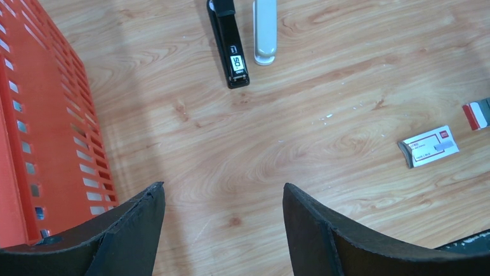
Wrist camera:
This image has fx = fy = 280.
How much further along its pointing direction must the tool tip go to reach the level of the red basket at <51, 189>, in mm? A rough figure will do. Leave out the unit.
25

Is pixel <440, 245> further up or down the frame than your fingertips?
Down.

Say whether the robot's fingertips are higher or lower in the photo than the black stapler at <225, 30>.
Lower.

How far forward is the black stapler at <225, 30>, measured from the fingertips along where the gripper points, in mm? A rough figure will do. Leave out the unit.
277

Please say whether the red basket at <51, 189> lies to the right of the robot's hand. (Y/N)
N.

